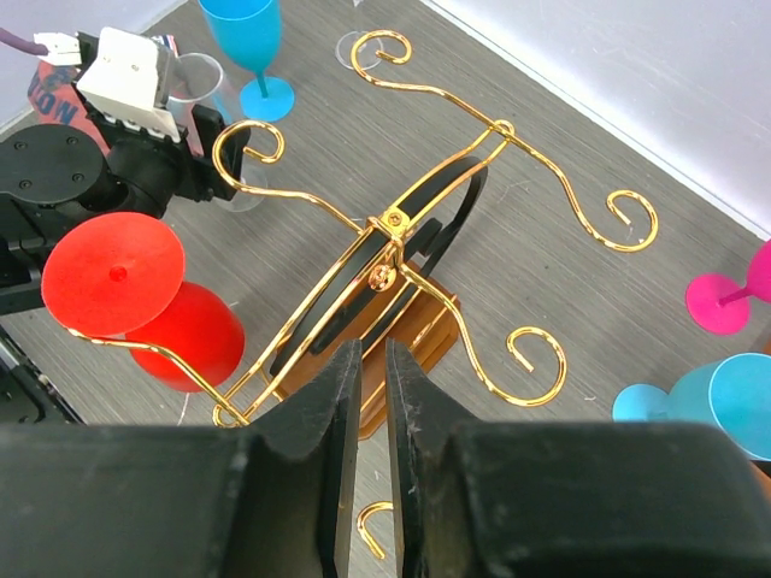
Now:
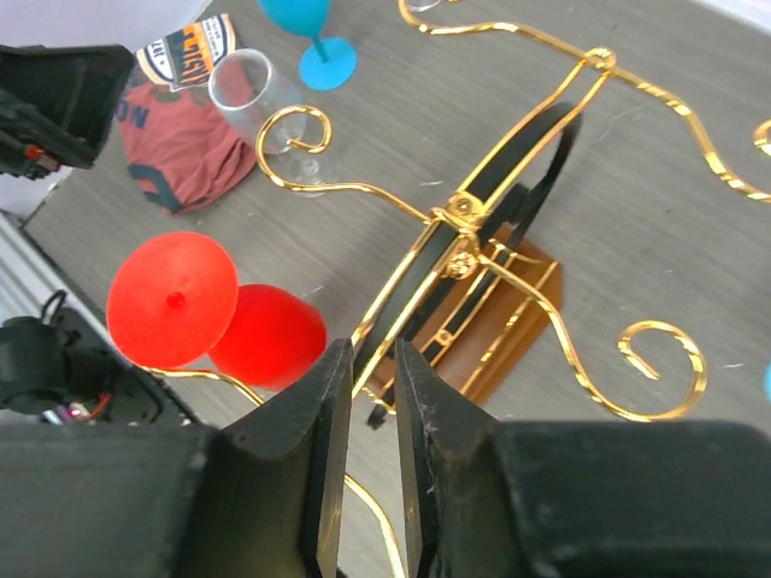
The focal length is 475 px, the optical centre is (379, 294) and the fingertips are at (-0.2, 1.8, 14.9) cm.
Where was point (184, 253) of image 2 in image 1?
[133, 232]
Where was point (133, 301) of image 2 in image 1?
[73, 270]
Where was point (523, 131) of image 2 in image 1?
[443, 170]
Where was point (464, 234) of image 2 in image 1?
[394, 241]
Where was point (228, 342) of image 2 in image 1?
[160, 326]
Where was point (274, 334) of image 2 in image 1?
[200, 329]
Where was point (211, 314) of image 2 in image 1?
[154, 291]
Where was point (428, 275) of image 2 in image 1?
[352, 281]
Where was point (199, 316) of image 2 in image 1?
[141, 291]
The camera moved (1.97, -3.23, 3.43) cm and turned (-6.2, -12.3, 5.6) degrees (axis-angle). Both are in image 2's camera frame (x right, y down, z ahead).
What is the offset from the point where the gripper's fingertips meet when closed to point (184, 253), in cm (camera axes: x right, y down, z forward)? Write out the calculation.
In image 1: (133, 232)
Lens distortion: small
Corrected for the turn = (133, 232) rotated by (6.2, 12.3, -5.6) degrees = (241, 204)
Shift in x = 241 − 184 = 57 px
Pixels from centre = 241 − 379 = -138 px
Depth = (focal length × move right − pixels from centre × move ahead) / shift = (475 × 1.97 − (-138) × 3.43) / 57 = (935.75 − (-473.34)) / 57 = 1409.09 / 57 = 24.7 cm
Right of the camera = (x − centre x) × depth / focal length = (184 − 379) × 24.7 / 475 = -10.1 cm
Down from the camera = (y − centre y) × depth / focal length = (253 − 294) × 24.7 / 475 = -2.1 cm
From the fingertips = (right, down, depth) − fingertips = (-10.1, -2.1, 24.7) − (-0.2, 1.8, 14.9) = (-9.9, -3.9, 9.8) cm
If I closed now, would that point be between the fingertips? no
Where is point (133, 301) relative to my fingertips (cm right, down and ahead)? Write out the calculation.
In image 1: (73, 270)
Lens distortion: small
Corrected for the turn = (73, 270) rotated by (6.2, 12.3, -5.6) degrees = (197, 246)
Shift in x = 197 − 133 = 64 px
Pixels from centre = 197 − 379 = -182 px
Depth = (focal length × move right − pixels from centre × move ahead) / shift = (475 × 1.97 − (-182) × 3.43) / 64 = (935.75 − (-624.26)) / 64 = 1560.01 / 64 = 24.4 cm
Right of the camera ≈ -12.8 cm
Down from the camera ≈ 0.4 cm
From the fingertips = (right, down, depth) − fingertips = (-12.8, 0.4, 24.4) − (-0.2, 1.8, 14.9) = (-12.6, -1.4, 9.5) cm
If I closed now, would that point be between the fingertips? no
